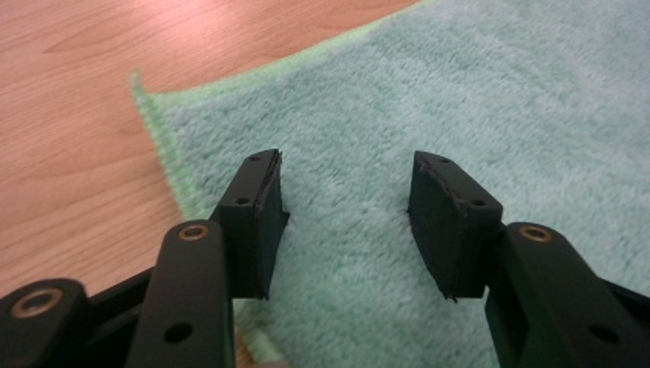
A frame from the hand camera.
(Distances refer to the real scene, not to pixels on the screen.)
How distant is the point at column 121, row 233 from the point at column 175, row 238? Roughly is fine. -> Around 2 inches
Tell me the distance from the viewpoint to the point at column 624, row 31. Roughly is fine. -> Around 6 inches
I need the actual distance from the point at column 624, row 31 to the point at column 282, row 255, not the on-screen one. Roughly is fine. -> Around 7 inches
